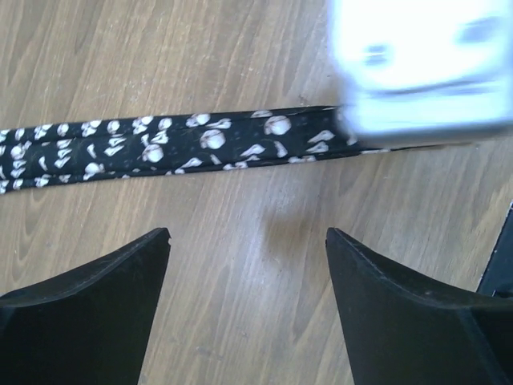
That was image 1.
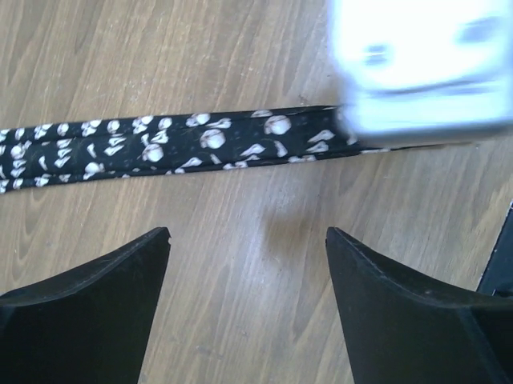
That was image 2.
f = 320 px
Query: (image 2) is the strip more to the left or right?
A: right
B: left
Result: B
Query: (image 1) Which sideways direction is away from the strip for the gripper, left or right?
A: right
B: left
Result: A
